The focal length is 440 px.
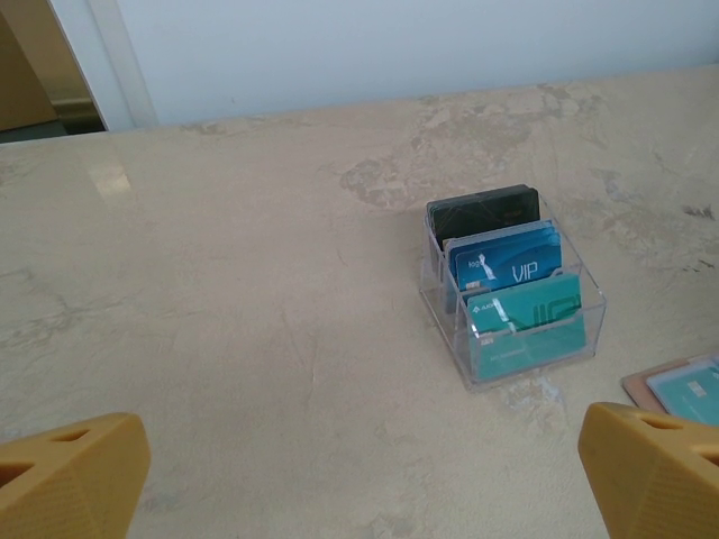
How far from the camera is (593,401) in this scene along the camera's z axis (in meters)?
0.305

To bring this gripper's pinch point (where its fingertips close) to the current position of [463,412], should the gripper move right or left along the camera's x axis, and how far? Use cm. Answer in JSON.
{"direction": "right", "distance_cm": 7.3}

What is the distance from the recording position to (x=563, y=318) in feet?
1.028

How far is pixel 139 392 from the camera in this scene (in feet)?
0.981

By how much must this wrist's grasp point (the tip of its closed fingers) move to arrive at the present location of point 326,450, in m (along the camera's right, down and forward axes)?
(-0.019, 0.083, 0.185)

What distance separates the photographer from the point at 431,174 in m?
0.462

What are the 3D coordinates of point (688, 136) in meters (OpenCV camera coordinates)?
(0.404, -0.158, 0.526)

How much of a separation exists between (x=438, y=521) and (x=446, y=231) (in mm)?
187

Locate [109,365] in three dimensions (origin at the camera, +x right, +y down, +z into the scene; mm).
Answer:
(-176, 71, 311)

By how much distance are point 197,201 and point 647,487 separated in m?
0.418

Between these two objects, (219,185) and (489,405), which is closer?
(489,405)

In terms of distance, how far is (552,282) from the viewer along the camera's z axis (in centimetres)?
30.9

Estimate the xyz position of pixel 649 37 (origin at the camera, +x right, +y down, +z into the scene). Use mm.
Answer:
(445, -346, 654)

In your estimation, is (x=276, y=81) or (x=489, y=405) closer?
(x=489, y=405)

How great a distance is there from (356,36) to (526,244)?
0.378 m

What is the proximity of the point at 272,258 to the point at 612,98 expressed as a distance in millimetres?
510

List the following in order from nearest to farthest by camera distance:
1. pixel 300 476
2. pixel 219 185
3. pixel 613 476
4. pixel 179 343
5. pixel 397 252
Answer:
pixel 613 476 → pixel 300 476 → pixel 179 343 → pixel 397 252 → pixel 219 185

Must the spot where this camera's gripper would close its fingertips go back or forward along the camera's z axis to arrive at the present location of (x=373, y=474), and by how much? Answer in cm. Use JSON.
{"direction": "forward", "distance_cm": 17.7}

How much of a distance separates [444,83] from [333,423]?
517 mm

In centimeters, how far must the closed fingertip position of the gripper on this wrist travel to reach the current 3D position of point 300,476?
20.1

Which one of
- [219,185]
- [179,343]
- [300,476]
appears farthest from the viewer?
[219,185]

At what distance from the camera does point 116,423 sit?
0.085 m

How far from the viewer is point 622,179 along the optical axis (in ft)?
1.536

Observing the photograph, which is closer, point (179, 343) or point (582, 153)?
point (179, 343)

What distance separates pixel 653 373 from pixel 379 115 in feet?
1.277

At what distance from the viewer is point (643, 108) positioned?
564 millimetres

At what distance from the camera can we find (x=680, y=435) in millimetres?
74
